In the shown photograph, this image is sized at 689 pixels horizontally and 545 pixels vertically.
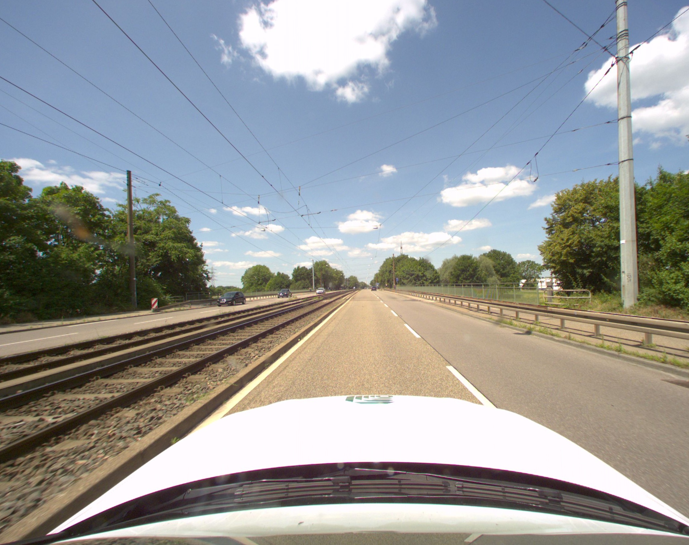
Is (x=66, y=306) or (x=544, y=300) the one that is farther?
(x=66, y=306)

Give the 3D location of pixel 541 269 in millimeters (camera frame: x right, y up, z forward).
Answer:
(14725, 238, 20551)

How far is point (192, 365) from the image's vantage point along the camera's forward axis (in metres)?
5.96

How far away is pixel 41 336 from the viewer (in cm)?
1290

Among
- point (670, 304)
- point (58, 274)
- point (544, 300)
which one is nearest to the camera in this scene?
point (670, 304)

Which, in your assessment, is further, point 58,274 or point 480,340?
point 58,274

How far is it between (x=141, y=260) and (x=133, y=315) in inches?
505

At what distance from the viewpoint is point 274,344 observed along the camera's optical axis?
712cm

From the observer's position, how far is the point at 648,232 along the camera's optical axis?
37.4 feet

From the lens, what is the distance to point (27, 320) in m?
18.8

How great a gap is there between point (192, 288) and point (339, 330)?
3750 centimetres

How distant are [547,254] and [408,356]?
51.6ft

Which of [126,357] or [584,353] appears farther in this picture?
[126,357]

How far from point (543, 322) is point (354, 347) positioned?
7510 mm

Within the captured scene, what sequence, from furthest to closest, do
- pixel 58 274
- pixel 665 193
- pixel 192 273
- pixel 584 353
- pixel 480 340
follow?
pixel 192 273
pixel 58 274
pixel 665 193
pixel 480 340
pixel 584 353

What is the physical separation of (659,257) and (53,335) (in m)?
23.9

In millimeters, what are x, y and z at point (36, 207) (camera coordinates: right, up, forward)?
(-20438, 4238, 21269)

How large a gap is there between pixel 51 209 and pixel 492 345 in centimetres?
3076

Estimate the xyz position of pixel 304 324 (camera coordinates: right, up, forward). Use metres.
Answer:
(-1.44, -1.94, 10.92)

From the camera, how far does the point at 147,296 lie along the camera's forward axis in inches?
1105

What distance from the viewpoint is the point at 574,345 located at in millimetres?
6815

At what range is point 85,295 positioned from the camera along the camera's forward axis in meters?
22.4

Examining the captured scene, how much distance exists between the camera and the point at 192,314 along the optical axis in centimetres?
2083
